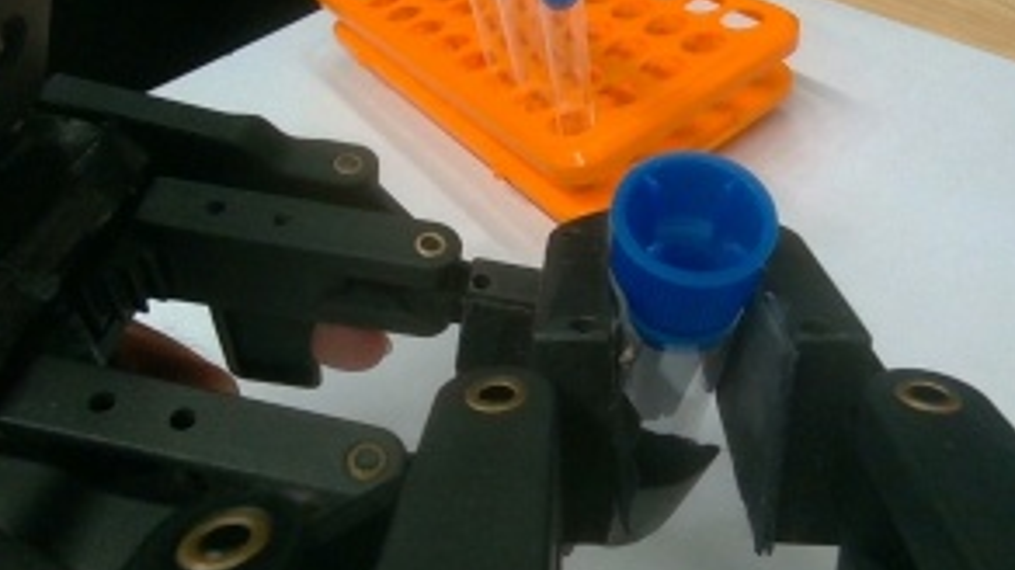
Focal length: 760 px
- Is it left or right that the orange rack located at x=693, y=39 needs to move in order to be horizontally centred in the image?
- Left.
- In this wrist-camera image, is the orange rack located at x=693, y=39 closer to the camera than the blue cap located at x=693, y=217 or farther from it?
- Farther.
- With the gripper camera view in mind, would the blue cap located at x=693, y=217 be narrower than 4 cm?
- Yep.
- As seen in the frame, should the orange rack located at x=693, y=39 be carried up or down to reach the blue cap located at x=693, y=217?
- Down.
